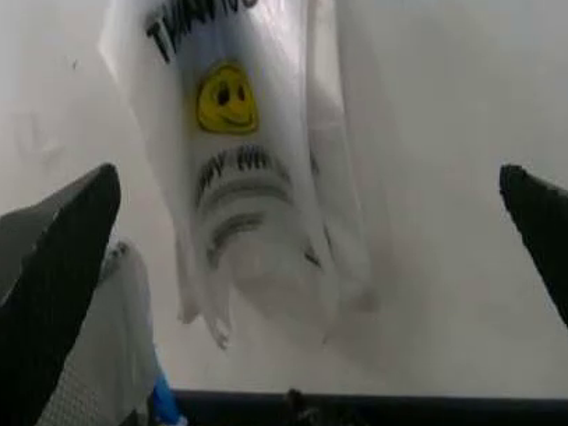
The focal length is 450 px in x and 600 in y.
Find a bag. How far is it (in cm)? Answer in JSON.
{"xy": [219, 21], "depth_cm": 47.7}
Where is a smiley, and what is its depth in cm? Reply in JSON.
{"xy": [226, 104], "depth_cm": 51.7}
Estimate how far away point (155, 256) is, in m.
0.647
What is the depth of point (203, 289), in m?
0.475
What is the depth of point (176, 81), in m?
0.445
